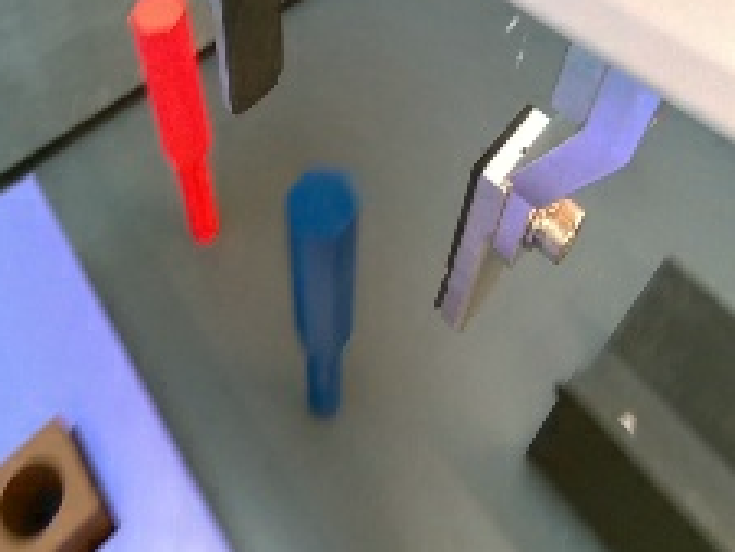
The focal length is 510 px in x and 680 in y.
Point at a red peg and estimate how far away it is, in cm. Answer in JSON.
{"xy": [158, 21], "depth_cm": 19.9}
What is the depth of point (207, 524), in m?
0.16
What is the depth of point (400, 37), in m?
0.36
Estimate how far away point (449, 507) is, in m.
0.21
